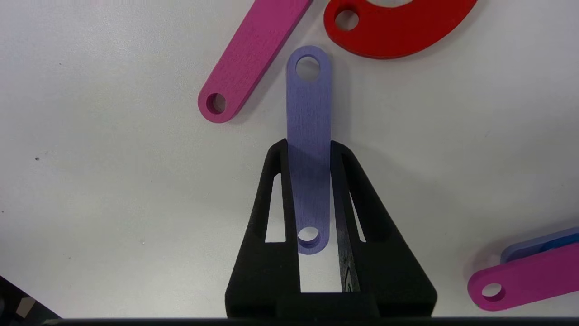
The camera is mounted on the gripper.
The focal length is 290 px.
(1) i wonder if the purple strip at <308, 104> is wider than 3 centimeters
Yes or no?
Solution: no
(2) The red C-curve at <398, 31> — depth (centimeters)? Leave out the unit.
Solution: 11.2
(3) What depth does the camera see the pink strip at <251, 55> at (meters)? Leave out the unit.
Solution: 0.119
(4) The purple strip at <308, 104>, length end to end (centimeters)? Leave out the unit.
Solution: 8.8
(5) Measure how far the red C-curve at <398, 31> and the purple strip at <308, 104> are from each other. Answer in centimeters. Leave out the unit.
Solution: 4.4
